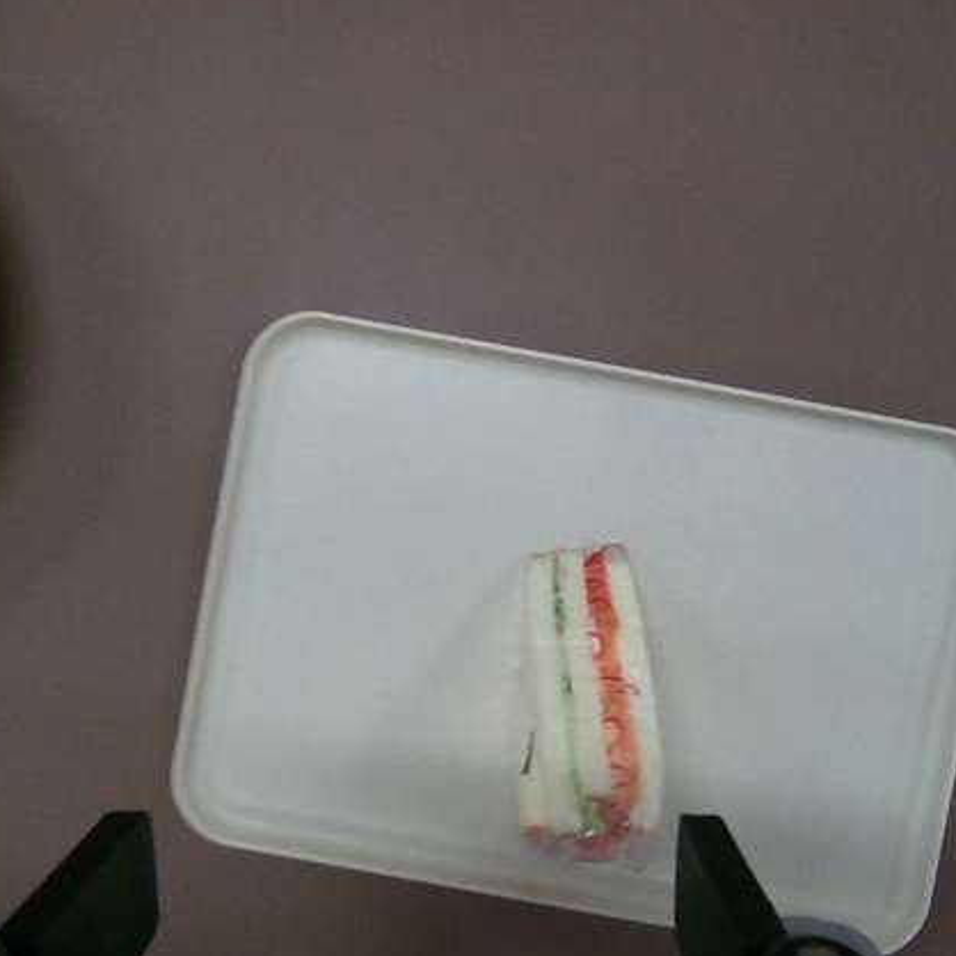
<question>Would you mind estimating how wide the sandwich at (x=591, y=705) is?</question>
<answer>2.3 in</answer>
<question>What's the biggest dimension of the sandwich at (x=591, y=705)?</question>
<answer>5.7 in</answer>
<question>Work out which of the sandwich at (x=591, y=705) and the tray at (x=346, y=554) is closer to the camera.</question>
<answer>The sandwich</answer>
